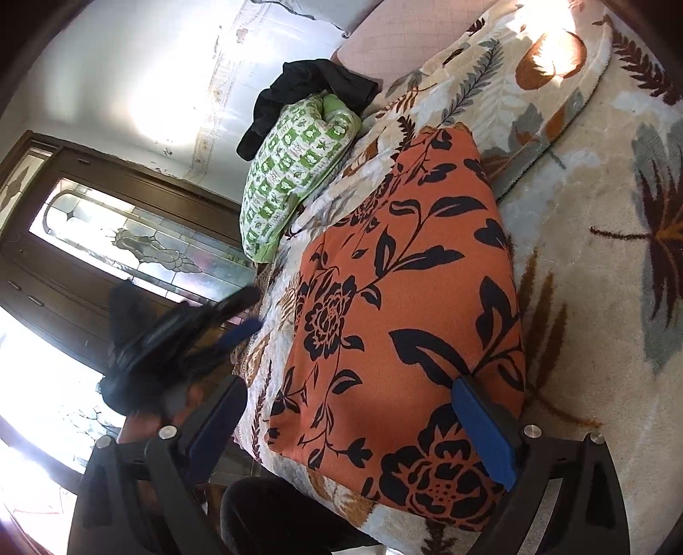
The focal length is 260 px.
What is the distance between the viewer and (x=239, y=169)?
1.112 meters

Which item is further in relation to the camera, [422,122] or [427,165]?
[422,122]

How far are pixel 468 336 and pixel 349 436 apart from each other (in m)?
0.094

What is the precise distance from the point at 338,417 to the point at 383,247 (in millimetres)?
119

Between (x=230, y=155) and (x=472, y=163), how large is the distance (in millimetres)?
1249

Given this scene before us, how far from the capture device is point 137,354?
0.487 feet

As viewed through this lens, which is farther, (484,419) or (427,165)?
(427,165)

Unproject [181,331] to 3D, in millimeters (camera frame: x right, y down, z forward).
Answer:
(-127, 23, 173)

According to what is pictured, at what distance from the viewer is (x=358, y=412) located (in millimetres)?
148

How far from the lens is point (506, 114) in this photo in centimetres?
18.7

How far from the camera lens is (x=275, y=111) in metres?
0.581

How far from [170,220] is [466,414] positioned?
1385 mm

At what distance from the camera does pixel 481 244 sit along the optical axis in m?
0.123

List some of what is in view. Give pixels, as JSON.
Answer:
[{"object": "leaf-print blanket", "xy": [598, 256]}]

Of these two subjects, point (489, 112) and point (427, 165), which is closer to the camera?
point (427, 165)

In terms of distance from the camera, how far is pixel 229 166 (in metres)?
1.100

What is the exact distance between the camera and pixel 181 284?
1.022 m

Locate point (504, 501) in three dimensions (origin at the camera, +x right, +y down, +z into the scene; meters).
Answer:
(0.039, 0.049, 0.042)
